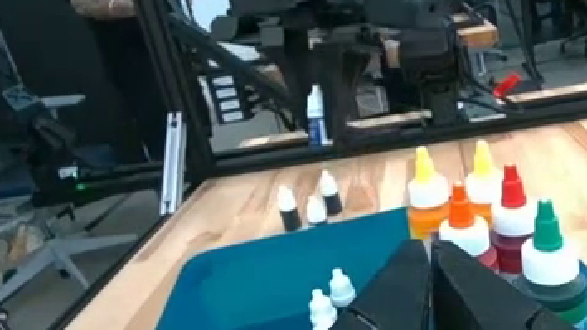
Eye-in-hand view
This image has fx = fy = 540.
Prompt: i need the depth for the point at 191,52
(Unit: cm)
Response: 77.1 centimeters.

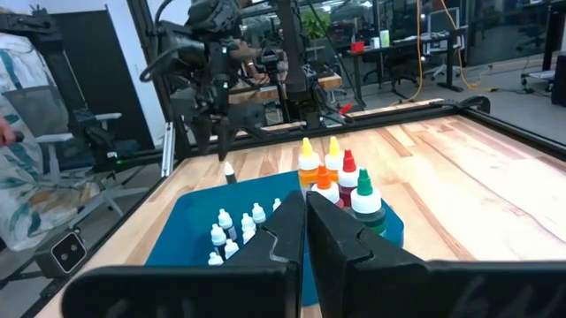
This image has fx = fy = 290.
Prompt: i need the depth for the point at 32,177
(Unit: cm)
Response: 200.4 centimeters.

